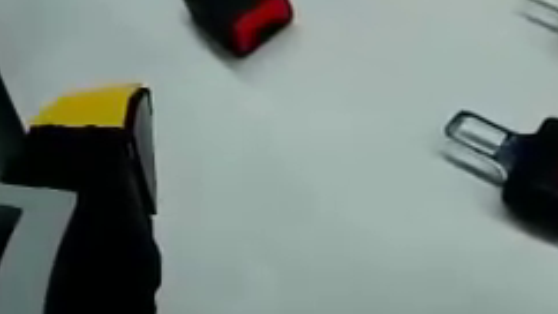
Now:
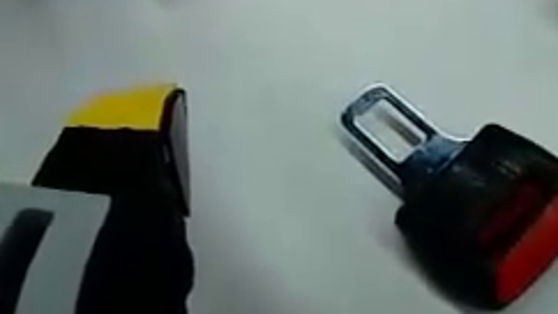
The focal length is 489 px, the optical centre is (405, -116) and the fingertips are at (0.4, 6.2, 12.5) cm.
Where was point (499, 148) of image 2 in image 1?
out of view
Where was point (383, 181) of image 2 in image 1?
[483, 172]
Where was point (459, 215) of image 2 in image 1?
[548, 172]
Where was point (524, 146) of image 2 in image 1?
out of view
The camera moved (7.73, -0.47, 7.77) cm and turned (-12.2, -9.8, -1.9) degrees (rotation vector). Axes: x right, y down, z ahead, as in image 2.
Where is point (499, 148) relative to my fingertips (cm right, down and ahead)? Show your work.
Same point in image 1: out of view, so can't triangulate
Estimated depth ≈ 13.1 cm
Right of the camera ≈ 2.8 cm
Down from the camera ≈ 8.0 cm
From the fingertips = (right, down, depth) - fingertips = (2.8, 8.0, 13.1) - (0.4, 6.2, 12.5) = (2.4, 1.8, 0.6) cm
Between the fingers? no
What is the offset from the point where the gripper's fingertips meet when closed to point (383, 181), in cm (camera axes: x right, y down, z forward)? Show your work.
Same point in image 1: (483, 172)
Lens distortion: too large to triangulate
Estimated depth ≈ 14.9 cm
Right of the camera ≈ -0.8 cm
Down from the camera ≈ 10.4 cm
From the fingertips = (right, down, depth) - fingertips = (-0.8, 10.4, 14.9) - (0.4, 6.2, 12.5) = (-1.2, 4.2, 2.4) cm
Between the fingers? no
